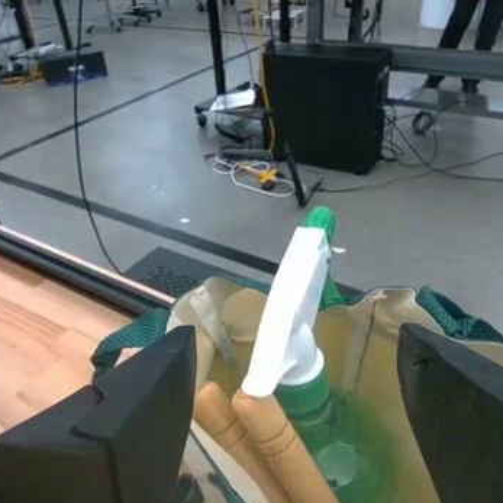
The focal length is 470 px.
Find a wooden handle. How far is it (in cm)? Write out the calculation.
Location: (270, 429)
Edge pixels: (273, 468), (305, 447)
Apparent size = sqrt((305 - 273)^2 + (468 - 447)^2) = 38 px
Physical size ≈ 1.3 cm
Depth = focal length * physical size / apparent size = 470 * 1.3 / 38 = 16.1 cm
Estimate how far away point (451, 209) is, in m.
2.163
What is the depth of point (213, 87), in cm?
382.2
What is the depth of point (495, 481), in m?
0.070
